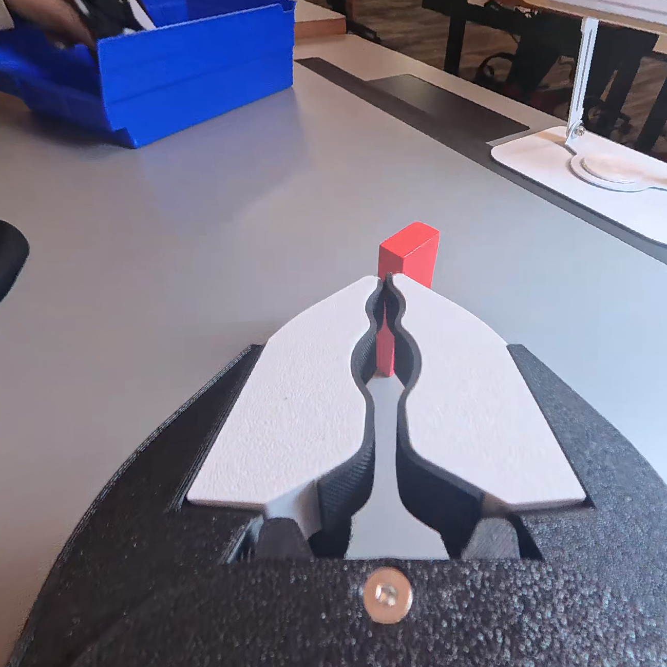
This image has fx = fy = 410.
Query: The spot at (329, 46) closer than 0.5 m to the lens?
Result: nope
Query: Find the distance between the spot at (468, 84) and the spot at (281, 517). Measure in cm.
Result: roughly 72.2 cm
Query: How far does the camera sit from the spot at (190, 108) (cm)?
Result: roughly 48.1 cm
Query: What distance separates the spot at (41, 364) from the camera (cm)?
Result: roughly 26.8 cm
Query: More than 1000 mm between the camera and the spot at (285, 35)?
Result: nope
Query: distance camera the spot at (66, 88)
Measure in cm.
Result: roughly 43.2 cm
